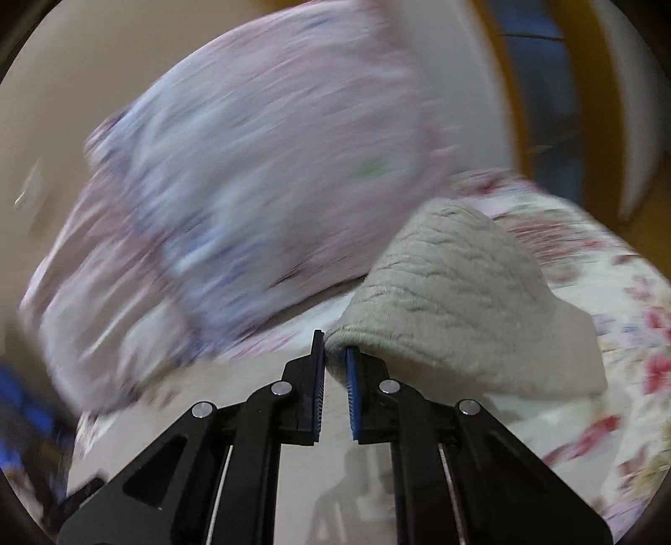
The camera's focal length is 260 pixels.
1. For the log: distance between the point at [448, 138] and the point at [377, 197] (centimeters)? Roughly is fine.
15
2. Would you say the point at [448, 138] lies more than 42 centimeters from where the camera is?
no
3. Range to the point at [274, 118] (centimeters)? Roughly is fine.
22
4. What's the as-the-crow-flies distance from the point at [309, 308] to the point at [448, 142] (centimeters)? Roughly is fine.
30
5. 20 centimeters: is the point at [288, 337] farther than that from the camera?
yes
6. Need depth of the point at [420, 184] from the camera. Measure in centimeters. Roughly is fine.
27
